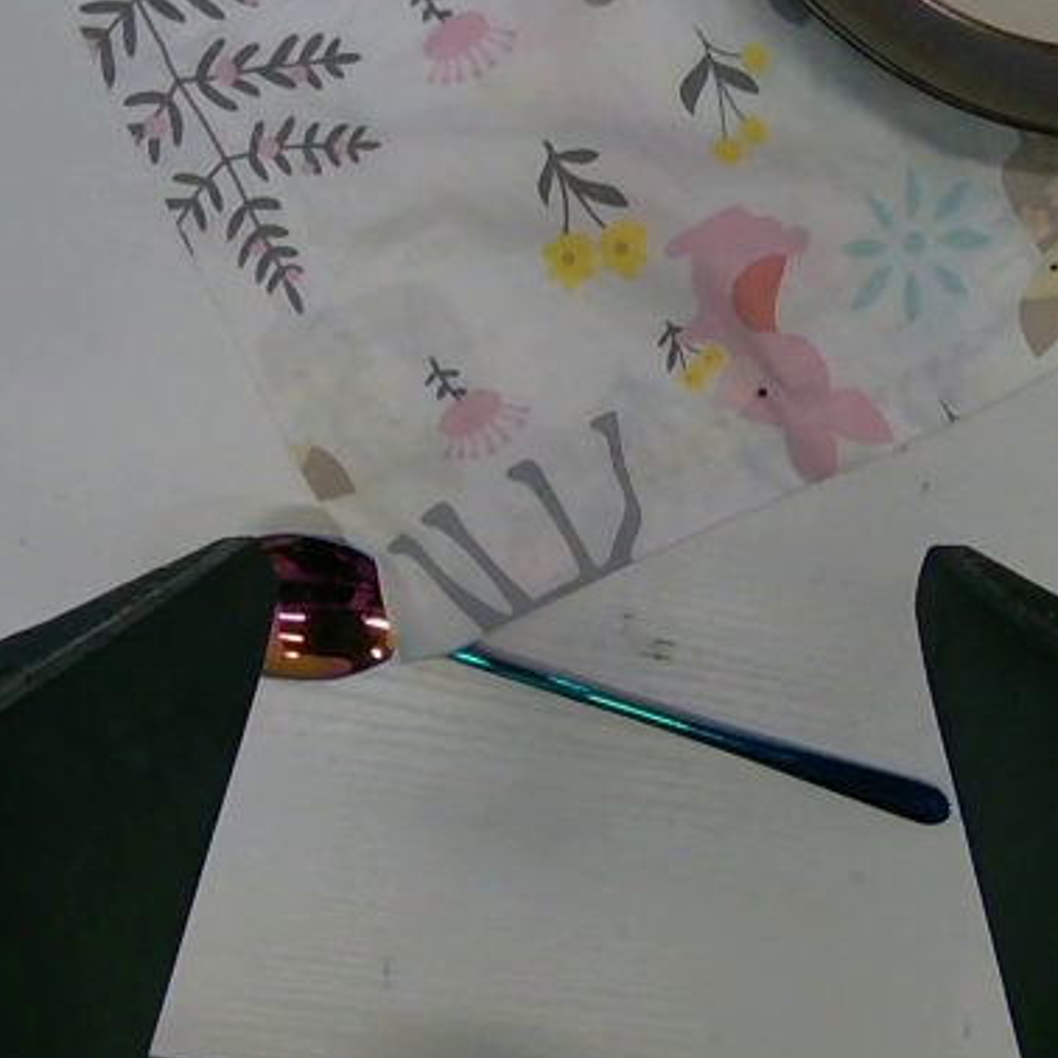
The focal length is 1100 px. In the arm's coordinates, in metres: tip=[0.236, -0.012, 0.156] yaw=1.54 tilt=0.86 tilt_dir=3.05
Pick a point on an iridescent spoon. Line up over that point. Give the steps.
Iridescent spoon: at (331, 631)
Spot straight below the gripper: (581, 486)
Gap right in the image ≈ -0.064 m
Gap up in the image ≈ -0.036 m
Image right, in the arm's axes = (cos(yaw), sin(yaw)) = (cos(1.54), sin(1.54)) = (0.031, 1.000)
Image up, in the arm's axes = (-sin(yaw), cos(yaw)) = (-1.000, 0.031)
Move = gap right · image right + gap up · image up = -0.064 · (0.031, 1.000) + (-0.036) · (-1.000, 0.031) = (0.034, -0.065) m
Goal = tip + move = (0.236, -0.012) + (0.034, -0.065) = (0.270, -0.077) m
Length of the move = √(0.034² + (-0.065)²) = 0.073 m
Lined up before moving (within 0.02 m)? 0.073 ≥ 0.02, so no
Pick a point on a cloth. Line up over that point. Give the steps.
Cloth: at (586, 256)
Spot straight below the gripper: (581, 486)
Gap right in the image ≈ 0.001 m
Gap up in the image ≈ 0.061 m
Image right, in the arm's axes = (cos(yaw), sin(yaw)) = (cos(1.54), sin(1.54)) = (0.031, 1.000)
Image up, in the arm's axes = (-sin(yaw), cos(yaw)) = (-1.000, 0.031)
Move = gap right · image right + gap up · image up = 0.001 · (0.031, 1.000) + 0.061 · (-1.000, 0.031) = (-0.061, 0.003) m
Goal = tip + move = (0.236, -0.012) + (-0.061, 0.003) = (0.175, -0.009) m
Length of the move = √((-0.061)² + 0.003²) = 0.061 m
Lined up before moving (within 0.02 m)? 0.061 ≥ 0.02, so no
